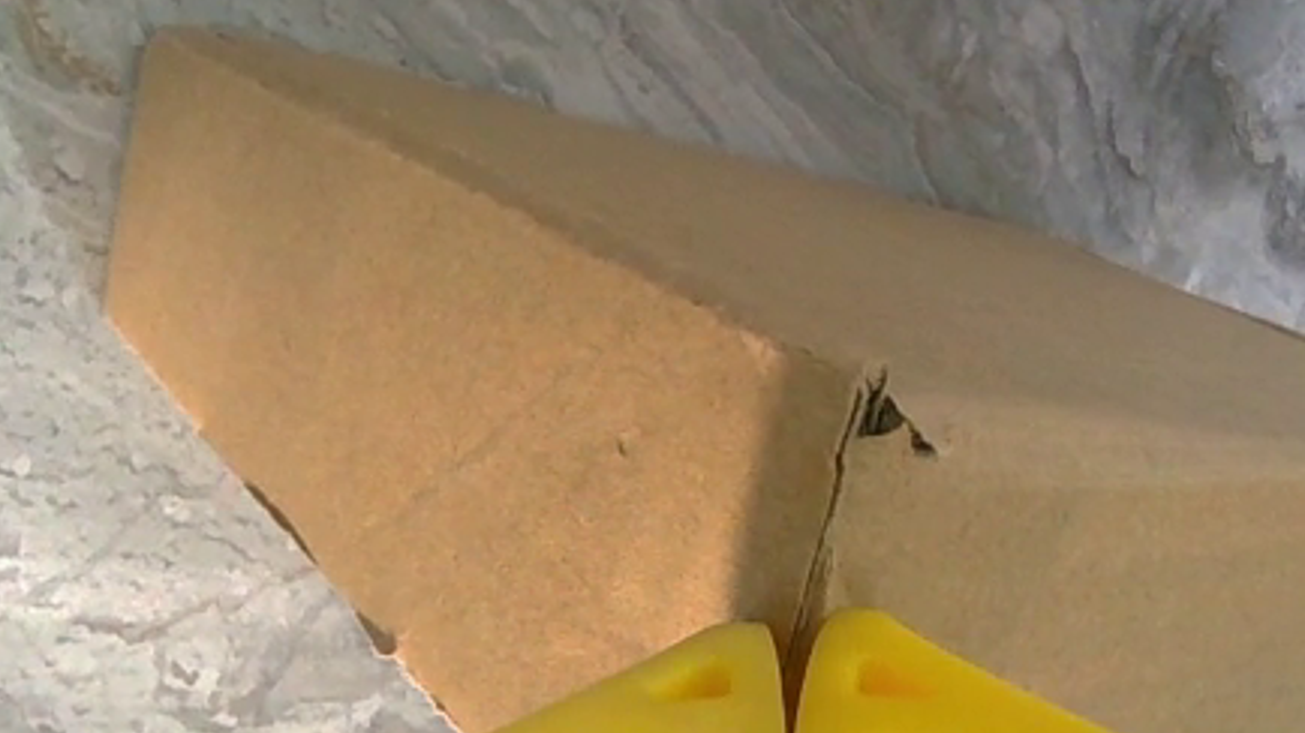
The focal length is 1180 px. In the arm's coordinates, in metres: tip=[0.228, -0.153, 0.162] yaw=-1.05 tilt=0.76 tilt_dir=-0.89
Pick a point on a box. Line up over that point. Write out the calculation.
Box: at (687, 395)
Going straight down, the gripper lands at: (578, 548)
Offset right in the image ≈ 0.005 m
Offset up in the image ≈ 0.019 m
Image right, in the arm's axes = (cos(yaw), sin(yaw)) = (cos(-1.05), sin(-1.05)) = (0.498, -0.867)
Image up, in the arm's axes = (-sin(yaw), cos(yaw)) = (0.867, 0.498)
Move = offset right × image right + offset up × image up = 0.005 × (0.498, -0.867) + 0.019 × (0.867, 0.498) = (0.019, 0.005) m
Target = tip + move = (0.228, -0.153) + (0.019, 0.005) = (0.247, -0.148) m
Distance to move = √(0.019² + 0.005²) = 0.01965 m
Lined up before the move (within 0.02 m)? 0.01965 < 0.02, so yes
